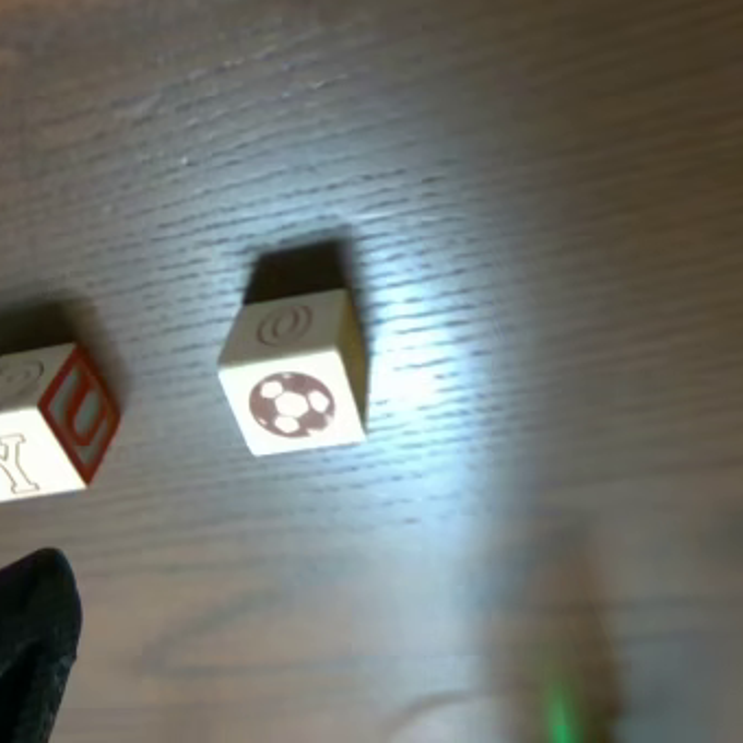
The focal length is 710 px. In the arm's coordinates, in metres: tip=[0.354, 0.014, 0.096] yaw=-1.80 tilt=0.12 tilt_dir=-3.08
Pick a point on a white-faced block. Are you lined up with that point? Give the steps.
White-faced block: pixel (293, 363)
Spot straight below the gripper: (404, 268)
Offset right in the image ≈ -0.026 m
Offset up in the image ≈ -0.010 m
Image right, in the arm's axes = (cos(yaw), sin(yaw)) = (cos(-1.80), sin(-1.80)) = (-0.227, -0.974)
Image up, in the arm's axes = (-sin(yaw), cos(yaw)) = (0.974, -0.227)
Move = offset right × image right + offset up × image up = -0.026 × (-0.227, -0.974) + (-0.010) × (0.974, -0.227) = (-0.004, 0.028) m
Goal = tip + move = (0.354, 0.014) + (-0.004, 0.028) = (0.350, 0.042) m
Length of the move = √((-0.004)² + 0.028²) = 0.028 m
Lined up (within 0.02 m)? 0.028 ≥ 0.02, so no
